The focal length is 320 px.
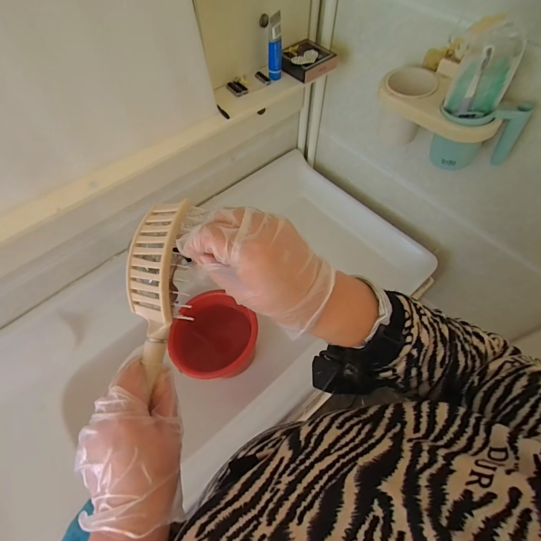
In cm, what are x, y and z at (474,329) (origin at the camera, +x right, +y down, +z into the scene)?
(20.8, 6.0, 32.5)

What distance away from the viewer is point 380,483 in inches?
8.65

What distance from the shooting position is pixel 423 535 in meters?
0.183

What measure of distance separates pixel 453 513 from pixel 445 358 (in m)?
0.142

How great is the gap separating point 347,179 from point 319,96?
0.213m

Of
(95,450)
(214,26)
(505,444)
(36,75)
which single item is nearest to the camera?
(505,444)

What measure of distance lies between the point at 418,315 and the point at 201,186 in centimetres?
58.3

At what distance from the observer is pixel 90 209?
58.4 cm

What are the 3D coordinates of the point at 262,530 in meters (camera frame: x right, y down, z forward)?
(-0.006, 0.182, 0.223)

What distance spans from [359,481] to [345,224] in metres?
0.658

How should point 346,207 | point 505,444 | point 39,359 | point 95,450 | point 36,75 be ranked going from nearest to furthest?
1. point 505,444
2. point 95,450
3. point 36,75
4. point 39,359
5. point 346,207

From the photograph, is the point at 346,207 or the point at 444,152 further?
the point at 346,207

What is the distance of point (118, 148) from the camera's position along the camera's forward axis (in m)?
0.463

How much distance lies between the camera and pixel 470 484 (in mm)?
203

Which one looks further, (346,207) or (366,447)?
(346,207)

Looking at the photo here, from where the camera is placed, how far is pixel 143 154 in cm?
49.0

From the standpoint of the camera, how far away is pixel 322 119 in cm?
78.5

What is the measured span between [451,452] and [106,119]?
53.4cm

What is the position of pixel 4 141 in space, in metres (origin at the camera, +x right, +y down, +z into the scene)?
(-0.320, -0.155, 0.384)

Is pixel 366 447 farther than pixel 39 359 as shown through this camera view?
No

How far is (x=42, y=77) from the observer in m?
0.374

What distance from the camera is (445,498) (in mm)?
198

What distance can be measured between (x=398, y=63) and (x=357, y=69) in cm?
9.1
